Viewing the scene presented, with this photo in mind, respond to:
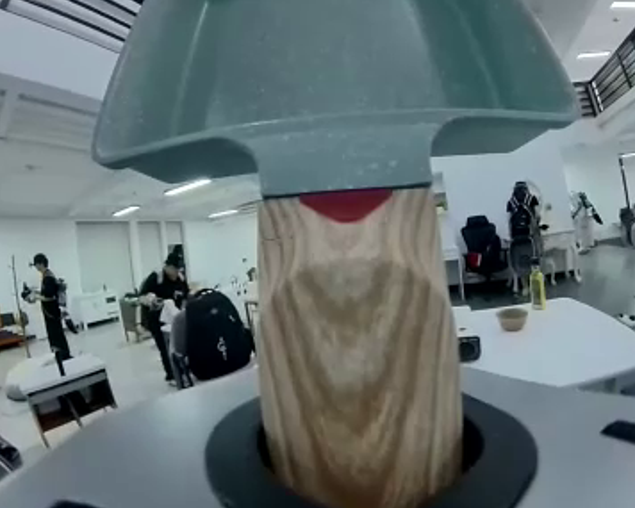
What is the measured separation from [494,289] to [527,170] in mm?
1916

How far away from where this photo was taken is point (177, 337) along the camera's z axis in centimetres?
152.8

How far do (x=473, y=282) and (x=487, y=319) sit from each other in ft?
10.862

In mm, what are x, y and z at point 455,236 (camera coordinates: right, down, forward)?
(2042, -228, 3658)

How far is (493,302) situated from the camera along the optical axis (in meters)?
3.048

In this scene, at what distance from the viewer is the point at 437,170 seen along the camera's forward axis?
3.669m

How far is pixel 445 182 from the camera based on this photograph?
11.951 ft

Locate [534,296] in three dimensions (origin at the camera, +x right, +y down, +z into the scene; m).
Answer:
(0.811, 0.191, 0.835)

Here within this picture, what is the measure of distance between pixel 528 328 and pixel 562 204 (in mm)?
3932

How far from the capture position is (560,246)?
2923mm

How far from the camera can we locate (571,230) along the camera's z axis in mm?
2853

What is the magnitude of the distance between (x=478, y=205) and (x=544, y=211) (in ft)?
3.505

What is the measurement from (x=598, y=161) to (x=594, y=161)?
0.089 meters

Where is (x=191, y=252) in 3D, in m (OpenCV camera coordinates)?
(-2.995, 0.006, 6.280)

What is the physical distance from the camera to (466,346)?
0.659 meters

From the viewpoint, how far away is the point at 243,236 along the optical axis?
6.699 metres

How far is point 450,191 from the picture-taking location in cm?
362.9
